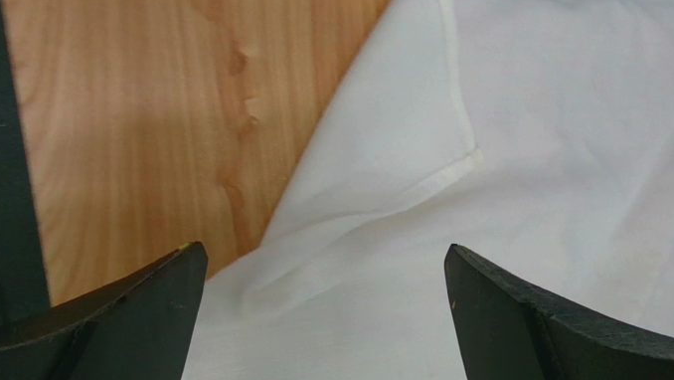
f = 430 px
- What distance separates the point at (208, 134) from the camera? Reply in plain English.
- Close to 19.4cm.
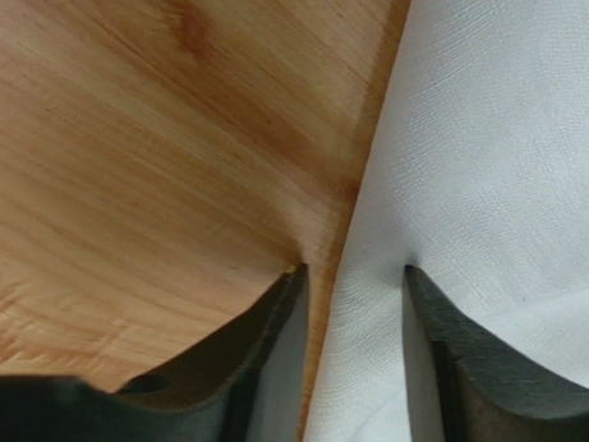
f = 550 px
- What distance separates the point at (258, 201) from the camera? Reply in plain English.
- Close to 13.5cm.
